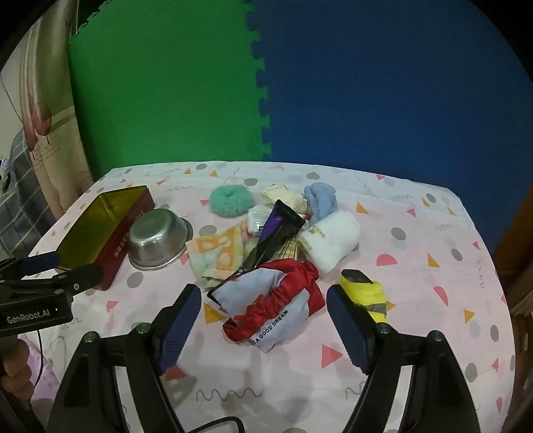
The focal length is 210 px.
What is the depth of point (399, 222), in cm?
32.4
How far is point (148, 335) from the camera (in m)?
0.067
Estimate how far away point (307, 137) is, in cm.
44.9
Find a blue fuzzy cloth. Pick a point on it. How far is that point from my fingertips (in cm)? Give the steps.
Where the fingertips would meet: pixel (264, 286), depth ≈ 12.9 cm
Blue fuzzy cloth: pixel (320, 196), depth ≈ 30.3 cm
Forward = object depth − fingertip depth = 30.3 − 12.9 = 17.4 cm
Right of the fingertips ≈ 8.8 cm
Down from the fingertips ≈ -8.8 cm
Straight-line distance = √(forward² + right² + down²) = √(17.4² + 8.8² + (-8.8)²) = 21.4 cm
